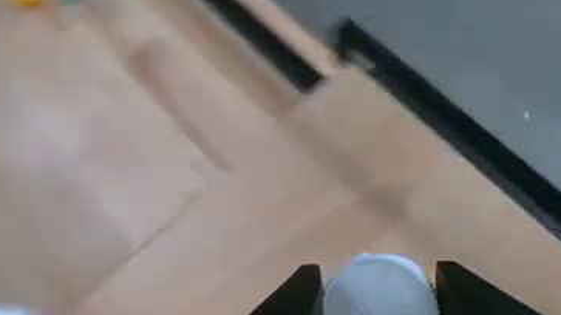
(1) Compute the depth of point (459, 68) in camera coordinates. In mm, please. Roughly is fine. Leave out the unit.
Solution: 1343
(2) Can you see whether point (181, 169) or point (354, 312) is farther from the camera?
Solution: point (181, 169)
(3) I need to know: is point (316, 64) nearer the camera than point (311, 169) is? Return a boolean.
Solution: false
(4) What's the camera's distance to point (96, 176) (mm)? Roughly is fine. Leave out the unit.
Solution: 439
(5) Let me know whether point (161, 28) is farther from the camera than 200 mm. Return a boolean.
Solution: true
